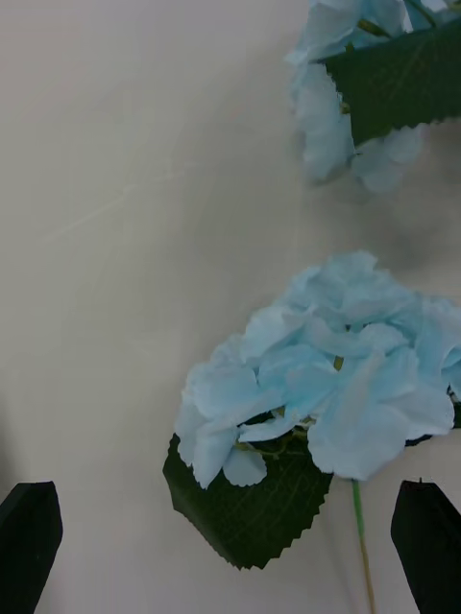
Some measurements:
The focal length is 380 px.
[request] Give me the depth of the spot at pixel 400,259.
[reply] 9.0 in
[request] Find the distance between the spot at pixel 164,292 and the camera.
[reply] 8.7 in
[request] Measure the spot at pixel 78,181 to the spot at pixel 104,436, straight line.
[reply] 5.9 in
